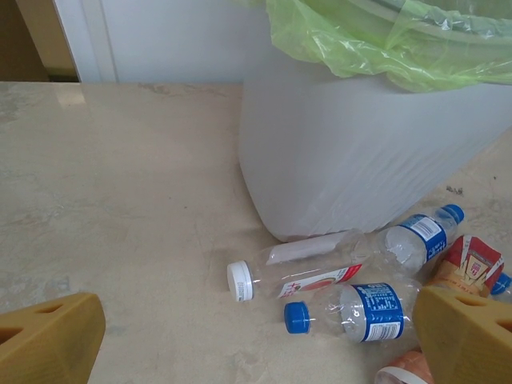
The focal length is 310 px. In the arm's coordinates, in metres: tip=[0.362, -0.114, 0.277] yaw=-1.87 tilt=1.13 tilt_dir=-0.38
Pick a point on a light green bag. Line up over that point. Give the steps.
Light green bag: pixel (430, 47)
Spot straight below the gripper: below the image
Gap right in the image ≈ 0.079 m
Gap up in the image ≈ 0.114 m
Image right, in the arm's axes = (cos(yaw), sin(yaw)) = (cos(-1.87), sin(-1.87)) = (-0.295, -0.956)
Image up, in the arm's axes = (-sin(yaw), cos(yaw)) = (0.956, -0.295)
Move = gap right × image right + gap up × image up = 0.079 × (-0.295, -0.956) + 0.114 × (0.956, -0.295) = (0.086, -0.109) m
Goal = tip + move = (0.362, -0.114) + (0.086, -0.109) = (0.448, -0.223) m
Distance to move = √(0.086² + (-0.109)²) = 0.139 m
Lined up to begin with (within 0.02 m)? 0.139 ≥ 0.02, so no
